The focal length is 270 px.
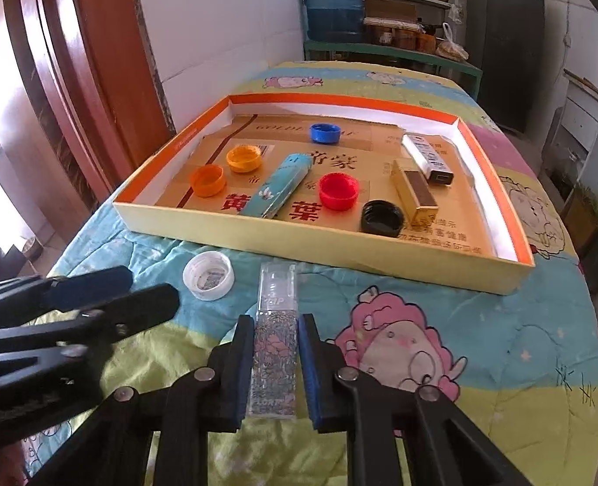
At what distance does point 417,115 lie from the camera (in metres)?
0.274

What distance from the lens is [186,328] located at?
0.453 feet

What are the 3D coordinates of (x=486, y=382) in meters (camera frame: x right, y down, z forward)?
(0.107, 0.076, 0.107)

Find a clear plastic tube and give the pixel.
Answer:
[277, 292]

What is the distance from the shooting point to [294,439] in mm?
100

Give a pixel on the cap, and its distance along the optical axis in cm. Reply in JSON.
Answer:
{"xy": [209, 276], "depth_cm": 16.0}

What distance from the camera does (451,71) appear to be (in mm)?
1611

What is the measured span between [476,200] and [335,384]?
0.213 metres

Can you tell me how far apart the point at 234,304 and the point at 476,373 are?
14.7 centimetres

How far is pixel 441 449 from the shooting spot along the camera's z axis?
0.147 ft

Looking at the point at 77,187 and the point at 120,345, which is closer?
the point at 120,345

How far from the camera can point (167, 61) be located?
0.894 feet

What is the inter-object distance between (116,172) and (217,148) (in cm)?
16.7

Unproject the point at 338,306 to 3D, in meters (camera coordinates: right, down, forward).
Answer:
(0.022, 0.035, 0.146)

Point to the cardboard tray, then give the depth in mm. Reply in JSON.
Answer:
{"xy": [324, 249], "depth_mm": 151}

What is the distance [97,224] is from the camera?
204mm

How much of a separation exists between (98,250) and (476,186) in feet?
1.139

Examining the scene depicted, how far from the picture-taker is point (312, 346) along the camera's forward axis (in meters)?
0.095

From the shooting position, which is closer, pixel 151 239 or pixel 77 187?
pixel 151 239

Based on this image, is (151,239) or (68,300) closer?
(68,300)
